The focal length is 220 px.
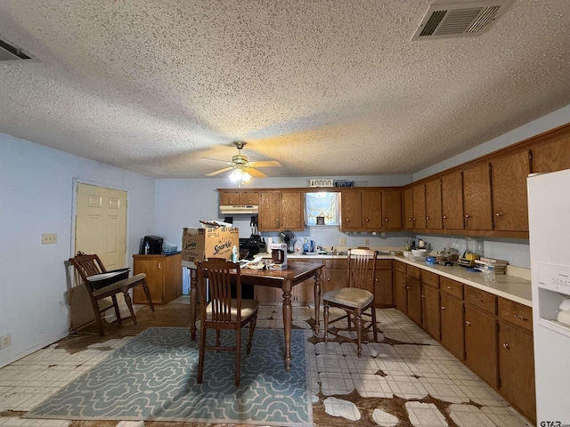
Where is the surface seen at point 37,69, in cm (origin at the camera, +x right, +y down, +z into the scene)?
(-154, -90, 138)

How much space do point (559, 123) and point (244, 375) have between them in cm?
361

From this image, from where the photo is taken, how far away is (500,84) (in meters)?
1.54

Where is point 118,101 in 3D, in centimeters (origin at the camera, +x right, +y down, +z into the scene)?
(-131, -88, 173)

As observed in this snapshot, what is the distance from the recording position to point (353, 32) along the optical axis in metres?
1.12

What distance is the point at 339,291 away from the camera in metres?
2.79

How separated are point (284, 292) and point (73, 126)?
2.63m

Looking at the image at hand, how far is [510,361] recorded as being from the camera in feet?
5.60

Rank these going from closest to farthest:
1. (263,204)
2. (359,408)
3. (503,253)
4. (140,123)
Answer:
1. (359,408)
2. (140,123)
3. (503,253)
4. (263,204)

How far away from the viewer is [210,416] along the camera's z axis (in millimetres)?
1648

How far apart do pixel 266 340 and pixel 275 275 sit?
1.15 m

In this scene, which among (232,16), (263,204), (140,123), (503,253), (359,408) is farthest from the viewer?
(263,204)

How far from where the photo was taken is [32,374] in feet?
6.98

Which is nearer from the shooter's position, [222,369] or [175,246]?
[222,369]

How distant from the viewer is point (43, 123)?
6.87ft

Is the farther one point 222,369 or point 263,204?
point 263,204

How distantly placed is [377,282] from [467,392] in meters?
1.98

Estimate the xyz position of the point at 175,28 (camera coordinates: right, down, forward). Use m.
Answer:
(-0.54, -0.92, 1.09)

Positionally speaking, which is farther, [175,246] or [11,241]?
[175,246]

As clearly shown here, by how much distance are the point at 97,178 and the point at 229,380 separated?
11.2 ft

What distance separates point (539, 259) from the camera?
1260 mm

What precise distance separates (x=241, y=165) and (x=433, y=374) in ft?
9.55

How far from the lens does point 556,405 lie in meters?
1.16
